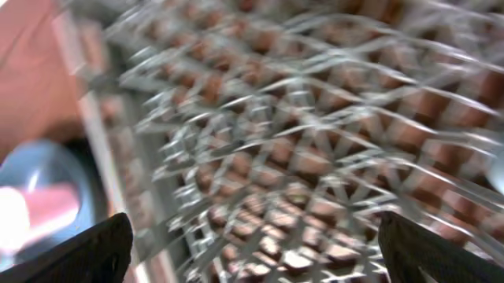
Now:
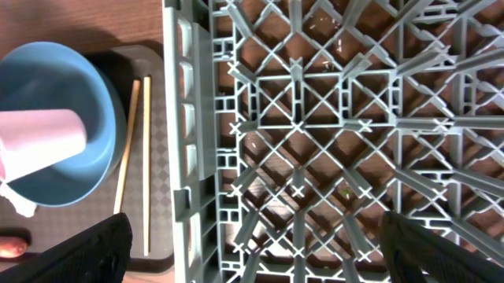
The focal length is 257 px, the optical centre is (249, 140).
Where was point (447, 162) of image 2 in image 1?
[370, 142]
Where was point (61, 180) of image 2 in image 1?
hidden
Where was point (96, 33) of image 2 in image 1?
[68, 123]
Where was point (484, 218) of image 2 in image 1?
[428, 185]
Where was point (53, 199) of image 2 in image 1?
hidden
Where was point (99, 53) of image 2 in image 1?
[73, 138]
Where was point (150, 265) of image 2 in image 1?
out of view
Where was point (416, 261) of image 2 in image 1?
on the gripper
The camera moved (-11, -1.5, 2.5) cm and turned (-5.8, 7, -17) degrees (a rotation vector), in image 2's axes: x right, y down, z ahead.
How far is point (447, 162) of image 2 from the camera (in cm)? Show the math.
Match in image 1: (370, 142)
Lens distortion: small
With the camera's turn undone = (370, 142) rotated by (5.8, -7, 17) degrees = (332, 146)
Disparity in x = 332 - 447 = -115 px
Pixels from centre = 332 - 249 = 83 px
Depth = (focal length * move right - pixels from centre * move ahead) / disparity = (257 * (-11) - 83 * 2.5) / (-115) = (-2827 - 207.5) / (-115) = -3034.5 / (-115) = 26.4 cm
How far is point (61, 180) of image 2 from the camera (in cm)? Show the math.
Match in image 1: hidden, so can't triangulate
Estimated depth ≈ 35.5 cm
